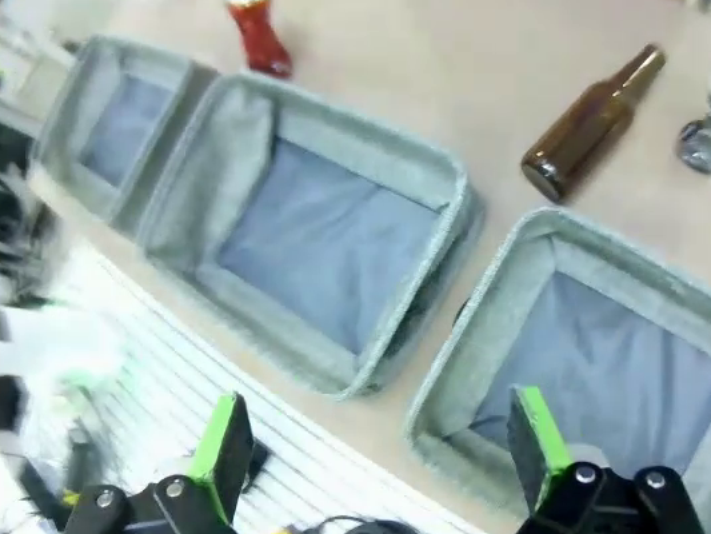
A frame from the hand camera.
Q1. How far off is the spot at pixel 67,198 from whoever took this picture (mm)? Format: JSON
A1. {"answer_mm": 567}

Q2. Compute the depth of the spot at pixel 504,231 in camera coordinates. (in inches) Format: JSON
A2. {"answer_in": 17.0}

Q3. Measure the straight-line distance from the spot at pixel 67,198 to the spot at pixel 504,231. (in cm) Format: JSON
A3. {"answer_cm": 54.7}

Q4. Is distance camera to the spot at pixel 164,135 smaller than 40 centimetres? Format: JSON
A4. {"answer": false}

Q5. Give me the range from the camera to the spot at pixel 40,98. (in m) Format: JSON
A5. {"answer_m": 1.654}

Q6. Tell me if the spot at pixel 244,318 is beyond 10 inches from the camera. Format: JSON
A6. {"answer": true}

